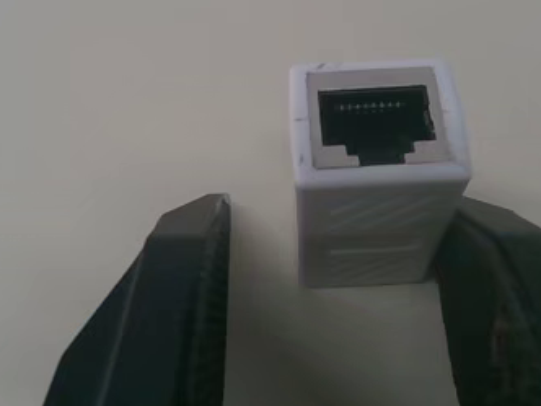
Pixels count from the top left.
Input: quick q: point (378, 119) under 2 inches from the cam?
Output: no
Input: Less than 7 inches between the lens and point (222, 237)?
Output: yes
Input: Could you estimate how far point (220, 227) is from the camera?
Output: around 4 inches
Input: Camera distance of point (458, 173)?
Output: around 3 inches
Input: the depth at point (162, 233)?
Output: around 3 inches
